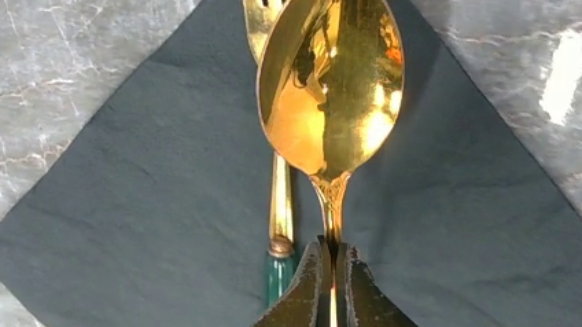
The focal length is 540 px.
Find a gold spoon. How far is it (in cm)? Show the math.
Position in the image: (332, 65)
Endpoints: (258, 73), (389, 132)
Span in the image = √((389 - 258)² + (132 - 73)²) = 144 px
True span ≈ 3.5 cm
Distance from the camera = focal length × true span / span in the image = 540 × 3.5 / 144 = 13.1 cm
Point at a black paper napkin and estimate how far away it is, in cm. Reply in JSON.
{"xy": [133, 247], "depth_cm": 19.5}
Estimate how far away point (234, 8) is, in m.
0.151
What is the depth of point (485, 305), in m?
0.171
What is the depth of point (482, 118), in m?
0.148
